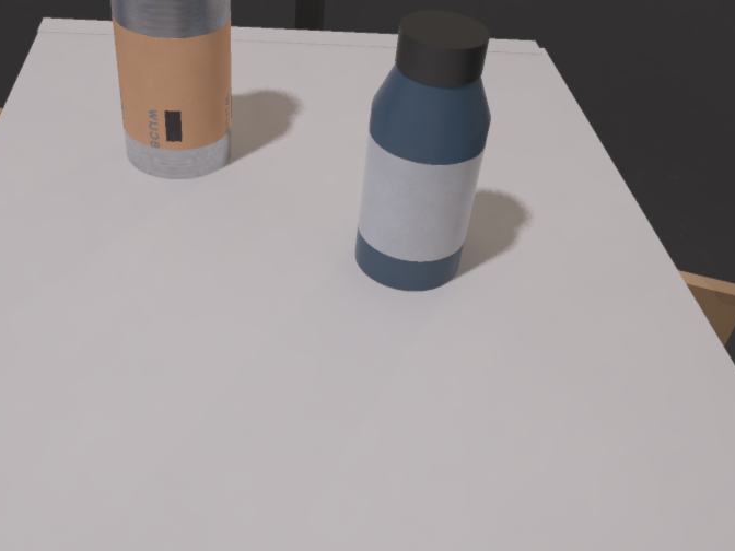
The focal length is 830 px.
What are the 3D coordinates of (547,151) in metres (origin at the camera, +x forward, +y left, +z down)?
(0.411, -0.089, -0.061)

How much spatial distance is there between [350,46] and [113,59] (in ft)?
0.44

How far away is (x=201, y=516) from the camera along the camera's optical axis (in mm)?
235

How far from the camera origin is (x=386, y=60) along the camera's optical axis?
47.1 cm

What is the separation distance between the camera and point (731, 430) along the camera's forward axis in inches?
11.07

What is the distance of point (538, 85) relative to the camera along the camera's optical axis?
1.527 feet

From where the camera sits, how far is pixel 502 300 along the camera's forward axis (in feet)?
1.05

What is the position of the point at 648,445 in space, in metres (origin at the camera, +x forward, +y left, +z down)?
(0.272, -0.092, 0.056)

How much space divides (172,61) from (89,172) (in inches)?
2.67

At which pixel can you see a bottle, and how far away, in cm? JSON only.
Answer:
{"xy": [423, 153], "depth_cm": 28.0}

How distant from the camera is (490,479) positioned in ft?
0.84

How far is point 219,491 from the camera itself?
242 millimetres

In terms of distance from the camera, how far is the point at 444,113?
27.4cm
